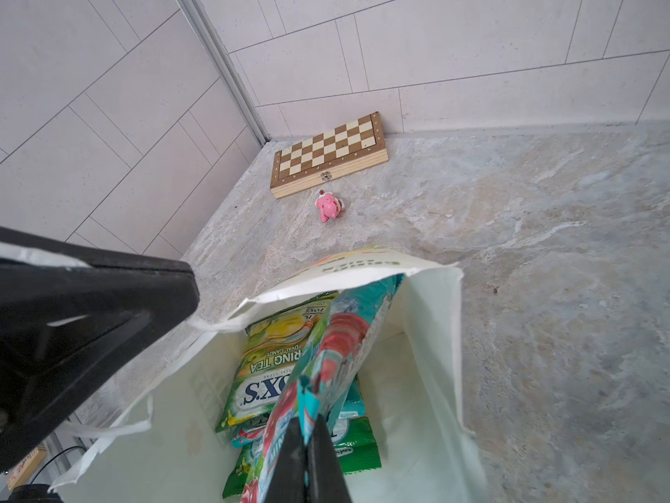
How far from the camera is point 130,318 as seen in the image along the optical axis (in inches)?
3.44

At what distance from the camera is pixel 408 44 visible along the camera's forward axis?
0.505 meters

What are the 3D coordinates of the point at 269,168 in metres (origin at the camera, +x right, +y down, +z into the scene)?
(-0.167, -0.186, 0.689)

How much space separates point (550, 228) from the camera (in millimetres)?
385

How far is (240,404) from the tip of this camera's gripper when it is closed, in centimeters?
18.6

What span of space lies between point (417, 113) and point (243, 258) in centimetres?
43.1

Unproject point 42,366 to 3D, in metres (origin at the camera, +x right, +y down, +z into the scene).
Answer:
(-0.100, 0.036, 0.084)

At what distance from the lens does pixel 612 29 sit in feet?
1.328

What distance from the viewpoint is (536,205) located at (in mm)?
409

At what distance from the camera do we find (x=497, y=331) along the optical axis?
0.332 meters

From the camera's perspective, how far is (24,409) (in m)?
0.075

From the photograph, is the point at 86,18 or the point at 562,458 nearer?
the point at 562,458

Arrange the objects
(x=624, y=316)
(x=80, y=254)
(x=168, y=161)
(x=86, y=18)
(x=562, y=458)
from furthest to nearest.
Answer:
(x=168, y=161), (x=86, y=18), (x=624, y=316), (x=562, y=458), (x=80, y=254)

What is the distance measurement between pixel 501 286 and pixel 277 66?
60.0 cm

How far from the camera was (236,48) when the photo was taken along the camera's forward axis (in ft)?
2.122

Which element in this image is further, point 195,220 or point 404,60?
point 195,220

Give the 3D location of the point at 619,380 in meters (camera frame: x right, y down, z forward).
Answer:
(0.256, 0.110, 0.278)

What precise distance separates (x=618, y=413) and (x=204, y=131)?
0.809 m

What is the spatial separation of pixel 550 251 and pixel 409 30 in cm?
37.8

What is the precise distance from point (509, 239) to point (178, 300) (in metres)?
0.410

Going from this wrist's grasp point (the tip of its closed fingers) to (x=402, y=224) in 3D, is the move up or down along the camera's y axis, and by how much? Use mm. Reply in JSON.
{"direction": "up", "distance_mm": 94}

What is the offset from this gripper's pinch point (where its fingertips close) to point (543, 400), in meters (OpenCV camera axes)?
(0.209, 0.078, 0.194)

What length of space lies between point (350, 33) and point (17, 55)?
20.96 inches

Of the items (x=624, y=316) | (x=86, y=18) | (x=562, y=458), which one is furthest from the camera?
(x=86, y=18)

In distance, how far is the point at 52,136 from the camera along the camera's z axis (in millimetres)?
448

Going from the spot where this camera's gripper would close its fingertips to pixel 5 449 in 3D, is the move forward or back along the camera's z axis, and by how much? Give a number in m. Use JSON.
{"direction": "back", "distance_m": 0.021}

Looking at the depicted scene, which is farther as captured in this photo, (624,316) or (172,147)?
(172,147)
